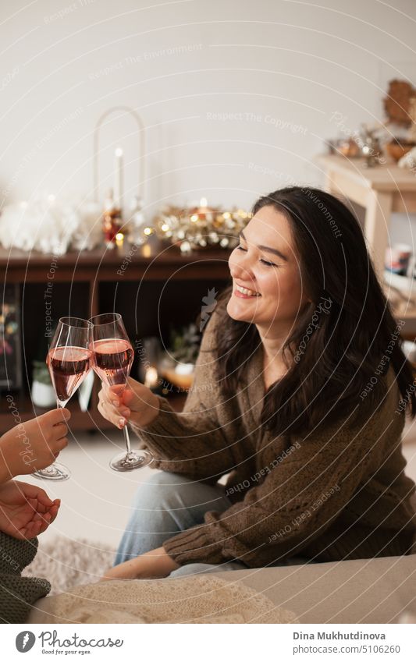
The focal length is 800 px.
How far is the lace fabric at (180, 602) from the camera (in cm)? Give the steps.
Edges: (28, 617), (296, 617)
Actual span ≈ 34.8 cm
Span in pixels = 296 - 28 = 268 px
Depth = focal length · actual span / span in pixels = 800 · 34.8 / 268 = 103.9 cm
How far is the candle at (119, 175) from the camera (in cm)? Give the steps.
Edges: (119, 148), (121, 210)
Actual span ≈ 15.3 cm
Span in pixels = √((121 - 119)² + (210 - 148)²) = 62 px
Depth = focal length · actual span / span in pixels = 800 · 15.3 / 62 = 197.4 cm
